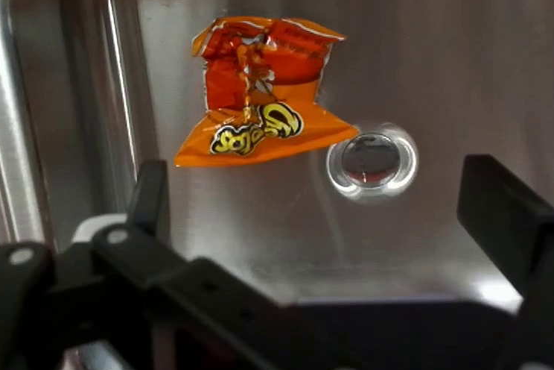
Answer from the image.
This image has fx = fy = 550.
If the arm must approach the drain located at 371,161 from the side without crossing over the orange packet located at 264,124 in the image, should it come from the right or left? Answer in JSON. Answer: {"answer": "right"}
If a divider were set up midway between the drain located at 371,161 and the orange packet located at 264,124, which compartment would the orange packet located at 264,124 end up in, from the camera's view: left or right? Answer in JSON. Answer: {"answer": "left"}
